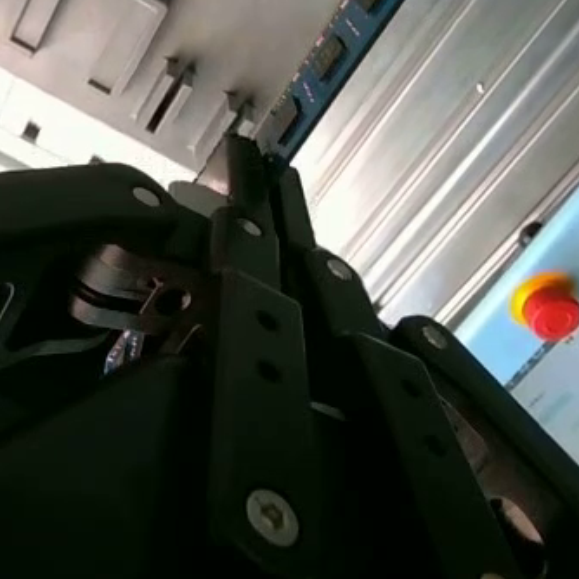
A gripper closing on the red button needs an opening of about 3.0 centimeters.
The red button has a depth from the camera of 36.6 centimeters.
